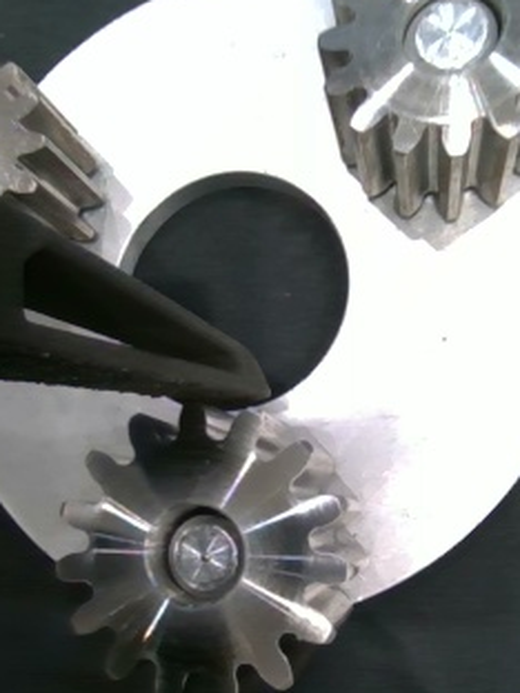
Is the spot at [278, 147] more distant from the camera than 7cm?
Yes

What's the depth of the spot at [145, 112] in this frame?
I'd say 16.9cm.

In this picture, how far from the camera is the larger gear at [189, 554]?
The camera is 10.5cm from the larger gear at [189, 554].

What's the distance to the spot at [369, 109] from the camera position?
The camera is 13.3cm from the spot at [369, 109].

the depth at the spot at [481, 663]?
I'd estimate 13.1cm.

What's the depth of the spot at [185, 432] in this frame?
Looks like 11.6cm.

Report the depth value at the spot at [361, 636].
Roughly 13.6cm from the viewpoint.

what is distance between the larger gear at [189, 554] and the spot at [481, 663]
I get 6.5cm.

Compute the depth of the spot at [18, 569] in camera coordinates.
15.8cm from the camera.

